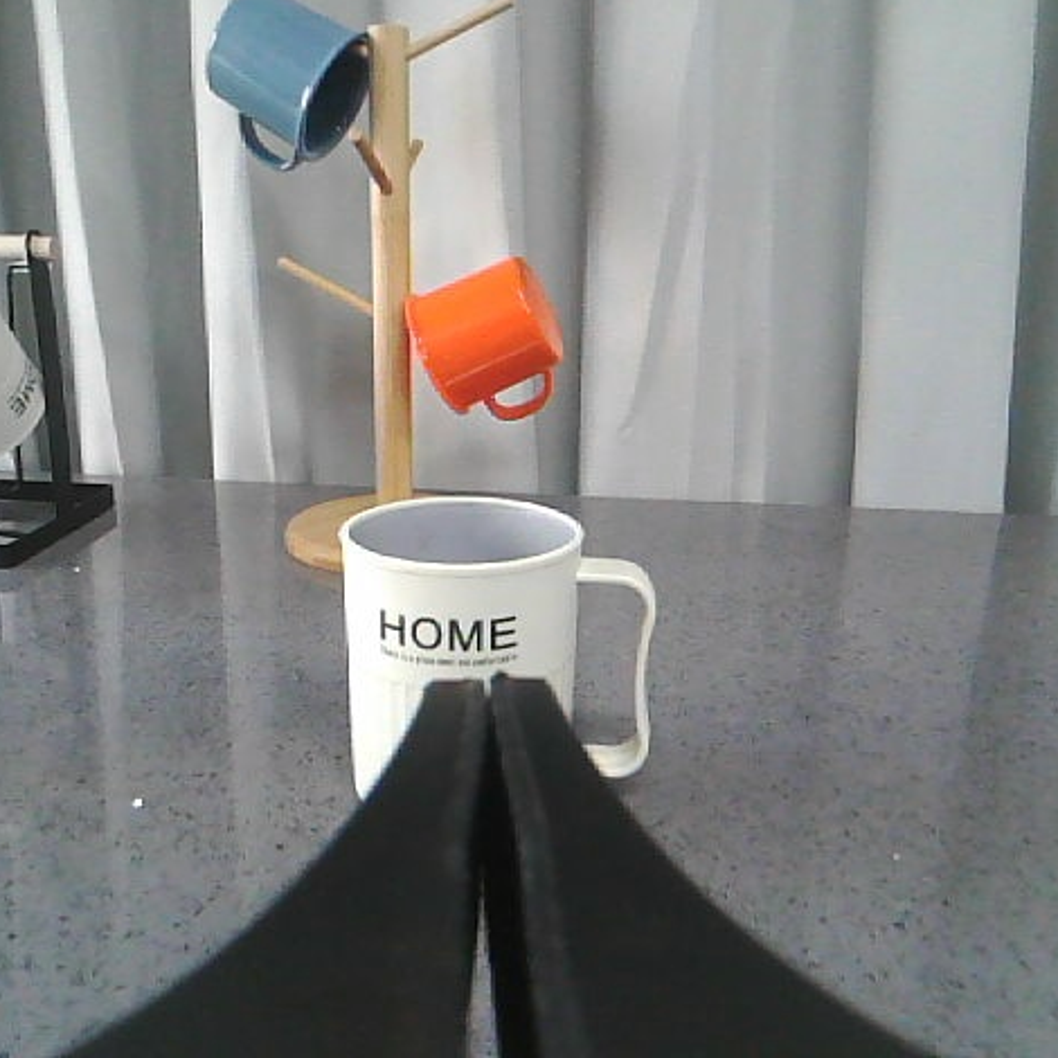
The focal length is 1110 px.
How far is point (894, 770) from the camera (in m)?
0.42
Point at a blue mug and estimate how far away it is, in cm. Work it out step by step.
Pixel: (282, 61)
Endpoints: (213, 48), (354, 118)
Apparent size = √((354 − 213)² + (118 − 48)²) = 157 px
Actual size ≈ 8.4 cm
Distance from the camera = focal length × actual size ÷ apparent size = 1110 × 8.4 ÷ 157 = 59.4 cm
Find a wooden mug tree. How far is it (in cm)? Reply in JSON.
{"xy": [388, 156], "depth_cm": 61.4}
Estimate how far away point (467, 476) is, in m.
0.80
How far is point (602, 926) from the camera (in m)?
0.07
